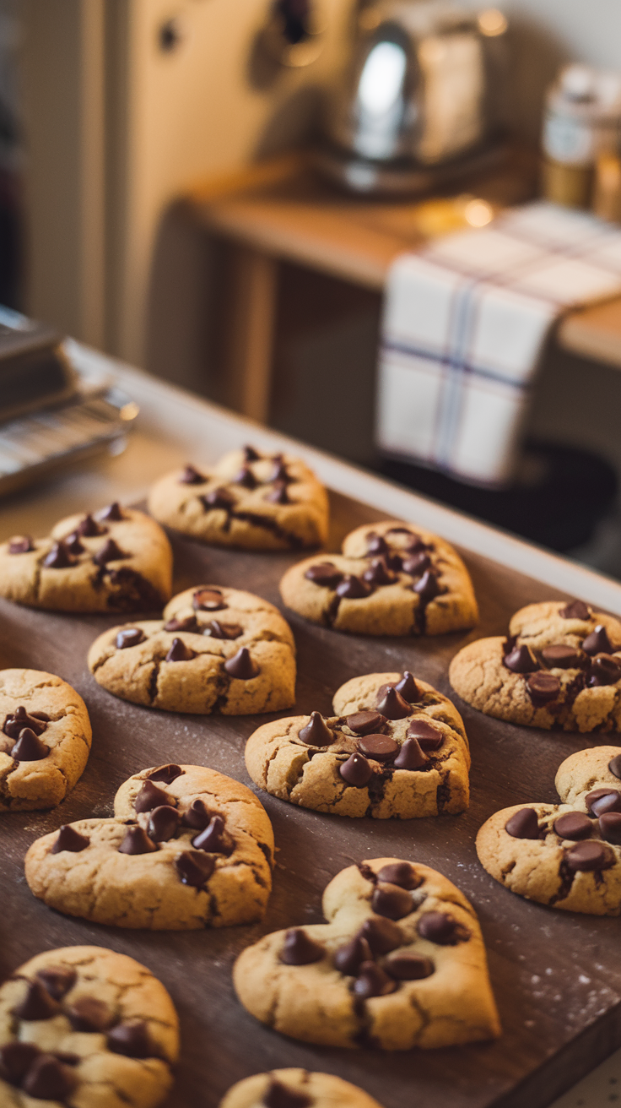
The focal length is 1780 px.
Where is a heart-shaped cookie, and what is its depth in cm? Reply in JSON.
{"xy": [375, 964], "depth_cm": 53.2}
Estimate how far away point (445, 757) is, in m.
0.601
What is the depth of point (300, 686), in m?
0.647
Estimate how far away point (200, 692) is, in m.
0.630
